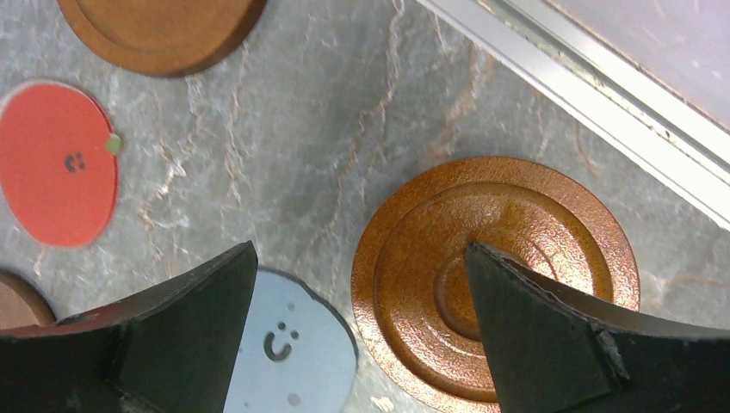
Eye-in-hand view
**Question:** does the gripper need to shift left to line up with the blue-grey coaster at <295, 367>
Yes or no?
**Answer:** Yes.

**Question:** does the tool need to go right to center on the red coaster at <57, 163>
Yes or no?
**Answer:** No.

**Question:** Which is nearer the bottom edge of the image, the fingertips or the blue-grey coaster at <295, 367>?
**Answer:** The blue-grey coaster at <295, 367> is closer to the bottom edge than the fingertips.

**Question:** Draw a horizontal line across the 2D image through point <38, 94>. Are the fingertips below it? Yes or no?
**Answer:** Yes.

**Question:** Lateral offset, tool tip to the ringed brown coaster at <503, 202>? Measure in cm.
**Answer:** The arm's lateral step to align the jaws with the ringed brown coaster at <503, 202> is 5.6 centimetres to the right.

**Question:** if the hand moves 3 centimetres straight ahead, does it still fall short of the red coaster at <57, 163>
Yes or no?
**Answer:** Yes.

